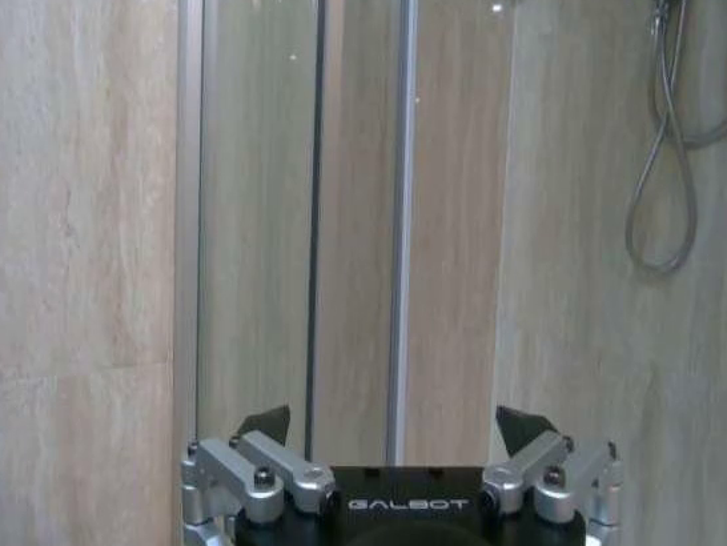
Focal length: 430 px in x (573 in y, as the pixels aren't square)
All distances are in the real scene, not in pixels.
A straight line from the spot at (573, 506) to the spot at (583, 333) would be 1.007 m long.
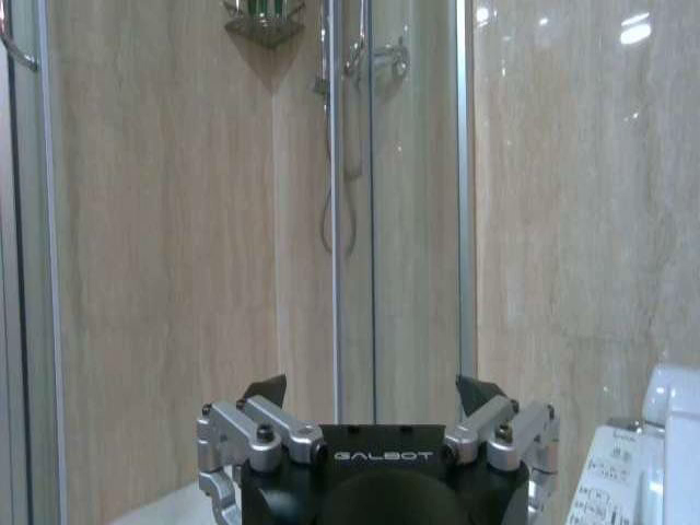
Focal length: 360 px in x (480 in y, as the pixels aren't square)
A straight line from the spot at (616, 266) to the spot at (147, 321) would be 1.300 m long.
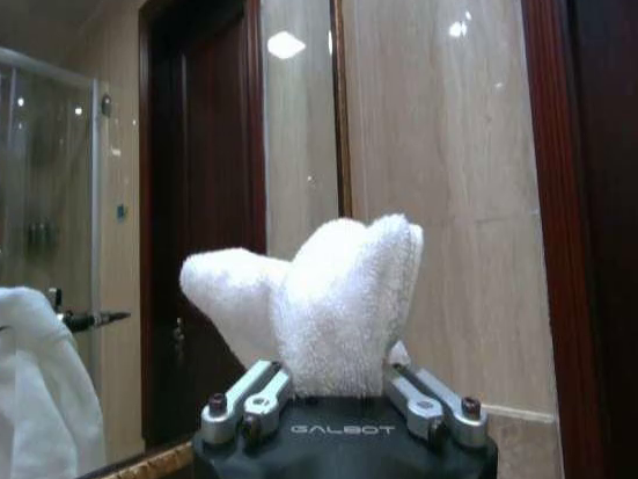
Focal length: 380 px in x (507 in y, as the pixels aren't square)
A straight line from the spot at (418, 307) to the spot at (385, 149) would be 0.299 m long.
